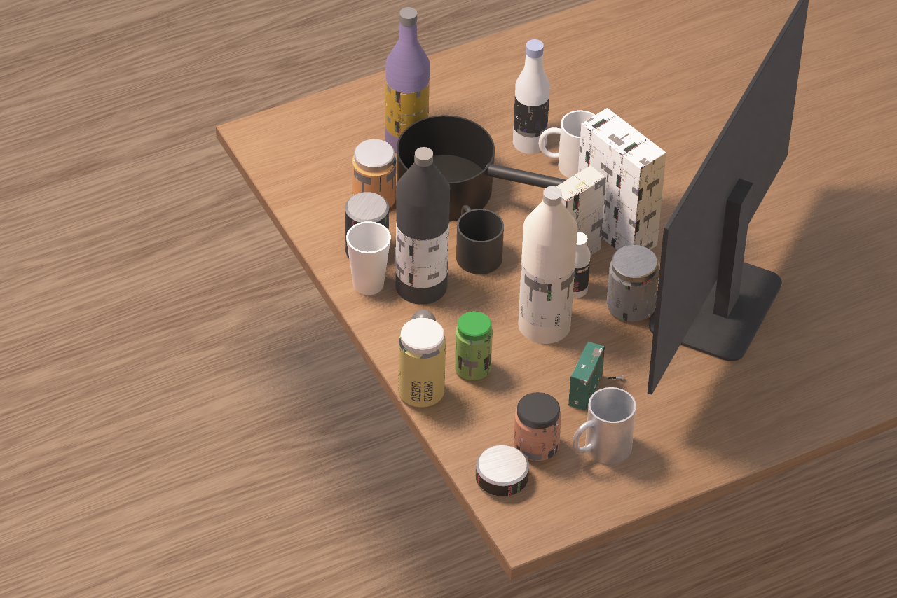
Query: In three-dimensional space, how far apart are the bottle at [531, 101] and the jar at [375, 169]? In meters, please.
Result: 0.31m
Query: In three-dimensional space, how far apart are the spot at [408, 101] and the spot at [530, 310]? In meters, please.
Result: 0.49m
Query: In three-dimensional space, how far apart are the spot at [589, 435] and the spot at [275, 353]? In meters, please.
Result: 1.28m
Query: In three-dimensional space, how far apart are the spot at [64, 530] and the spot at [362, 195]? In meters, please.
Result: 1.00m
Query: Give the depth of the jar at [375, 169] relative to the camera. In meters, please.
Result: 5.31m
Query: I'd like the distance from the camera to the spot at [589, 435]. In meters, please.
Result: 4.99m
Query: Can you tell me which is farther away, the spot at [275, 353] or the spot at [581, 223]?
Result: the spot at [275, 353]
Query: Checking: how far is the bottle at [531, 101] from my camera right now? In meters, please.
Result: 5.41m
